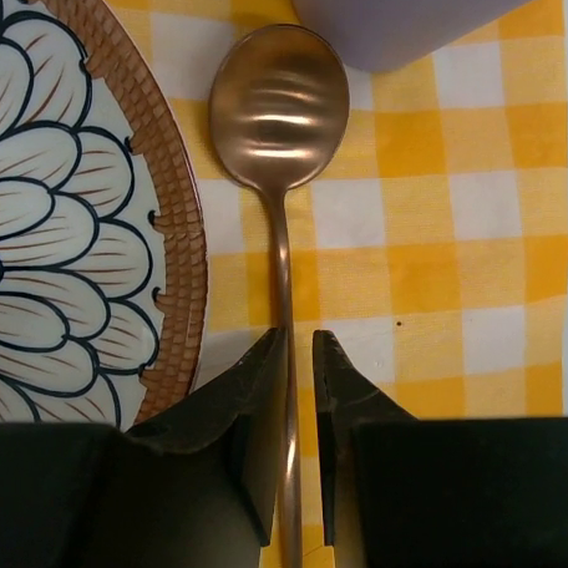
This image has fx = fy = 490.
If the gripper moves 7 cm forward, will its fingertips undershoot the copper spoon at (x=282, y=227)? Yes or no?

no

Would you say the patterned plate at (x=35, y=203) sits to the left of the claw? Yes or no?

yes

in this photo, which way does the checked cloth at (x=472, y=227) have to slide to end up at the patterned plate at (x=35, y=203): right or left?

left

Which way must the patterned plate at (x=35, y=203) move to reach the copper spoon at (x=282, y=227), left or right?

right

